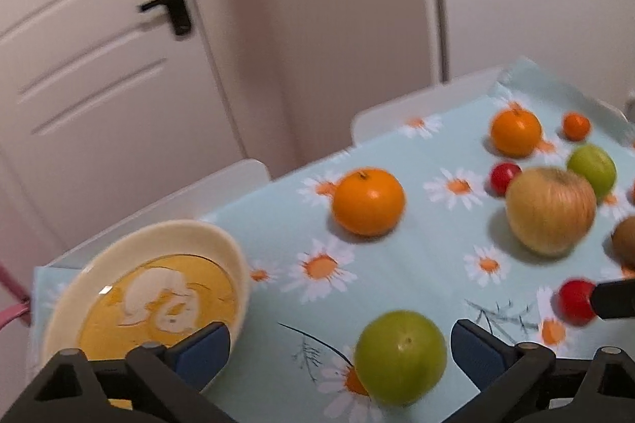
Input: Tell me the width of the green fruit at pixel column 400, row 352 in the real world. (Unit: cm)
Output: about 5.1 centimetres
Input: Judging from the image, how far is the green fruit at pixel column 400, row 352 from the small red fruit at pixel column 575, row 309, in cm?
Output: about 13.0 centimetres
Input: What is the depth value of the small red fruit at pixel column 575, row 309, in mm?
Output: about 215 millimetres
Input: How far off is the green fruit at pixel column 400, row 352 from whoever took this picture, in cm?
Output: about 18.5 centimetres
